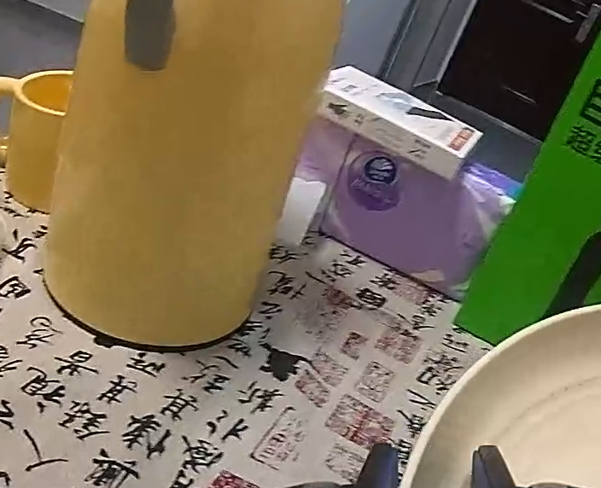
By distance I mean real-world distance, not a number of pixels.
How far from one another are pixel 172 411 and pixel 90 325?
0.244ft

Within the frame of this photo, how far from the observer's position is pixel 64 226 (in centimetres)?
34.3

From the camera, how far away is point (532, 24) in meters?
4.306

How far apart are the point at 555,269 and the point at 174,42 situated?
310mm

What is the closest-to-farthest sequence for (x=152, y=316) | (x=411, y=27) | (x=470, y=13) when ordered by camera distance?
(x=152, y=316)
(x=411, y=27)
(x=470, y=13)

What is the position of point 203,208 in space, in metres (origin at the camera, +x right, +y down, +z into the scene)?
(-0.050, -0.018, 0.324)

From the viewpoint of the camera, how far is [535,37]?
432.9 cm

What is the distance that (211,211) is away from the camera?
0.328 metres

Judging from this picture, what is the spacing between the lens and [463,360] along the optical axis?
444 millimetres

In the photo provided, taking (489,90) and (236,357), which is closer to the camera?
(236,357)

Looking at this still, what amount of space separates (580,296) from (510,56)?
4.467 meters

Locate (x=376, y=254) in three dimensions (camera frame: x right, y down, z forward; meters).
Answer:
(0.063, 0.009, 0.524)

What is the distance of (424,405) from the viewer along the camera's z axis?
1.270 ft

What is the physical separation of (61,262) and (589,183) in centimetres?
34.5

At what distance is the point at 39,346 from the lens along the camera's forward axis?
1.091ft

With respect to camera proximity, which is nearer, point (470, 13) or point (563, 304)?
point (563, 304)

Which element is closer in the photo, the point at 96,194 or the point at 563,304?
the point at 96,194

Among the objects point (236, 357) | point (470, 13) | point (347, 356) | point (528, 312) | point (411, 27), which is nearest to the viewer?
point (236, 357)

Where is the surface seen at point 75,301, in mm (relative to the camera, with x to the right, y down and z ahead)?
(-131, 30, 352)

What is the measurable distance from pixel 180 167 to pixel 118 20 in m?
0.078

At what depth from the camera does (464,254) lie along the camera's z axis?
0.489 meters

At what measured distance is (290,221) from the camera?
48.1cm

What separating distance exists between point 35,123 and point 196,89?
0.617 ft
